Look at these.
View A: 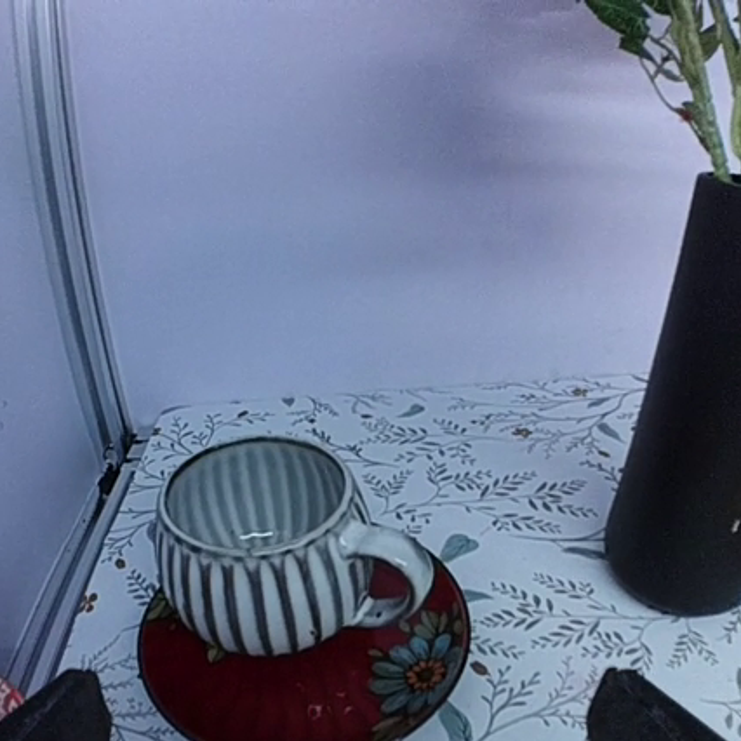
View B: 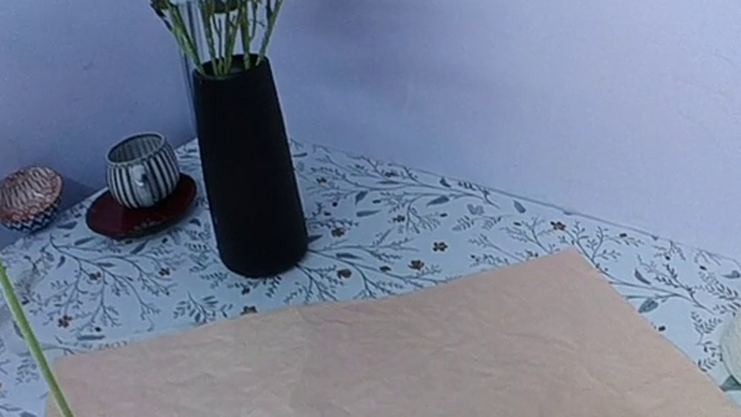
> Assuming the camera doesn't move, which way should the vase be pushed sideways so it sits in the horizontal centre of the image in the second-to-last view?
left
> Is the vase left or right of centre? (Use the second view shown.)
left
